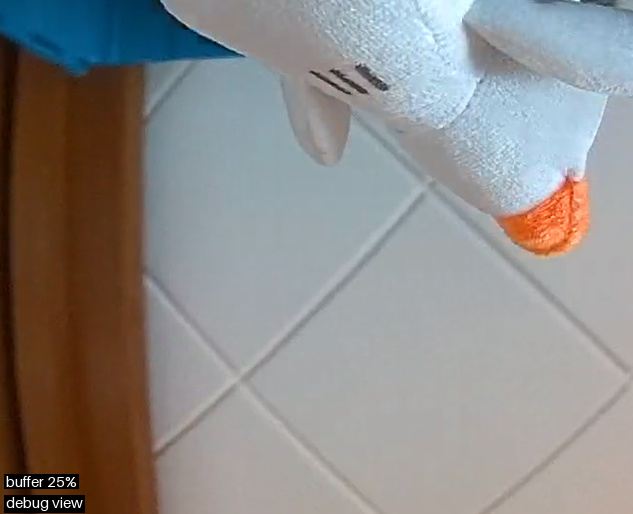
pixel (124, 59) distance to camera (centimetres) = 60.5
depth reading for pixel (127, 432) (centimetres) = 87.0
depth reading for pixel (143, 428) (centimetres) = 88.9
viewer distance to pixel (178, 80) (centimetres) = 92.0
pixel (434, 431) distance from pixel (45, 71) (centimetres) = 81.2
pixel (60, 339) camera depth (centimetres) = 87.4
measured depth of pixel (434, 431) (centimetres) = 84.8
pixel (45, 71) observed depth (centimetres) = 83.7
